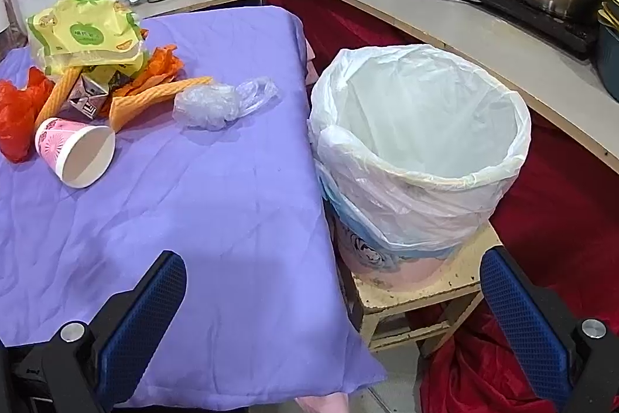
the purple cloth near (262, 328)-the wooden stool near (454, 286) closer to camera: the purple cloth
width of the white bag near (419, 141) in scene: 230 millimeters
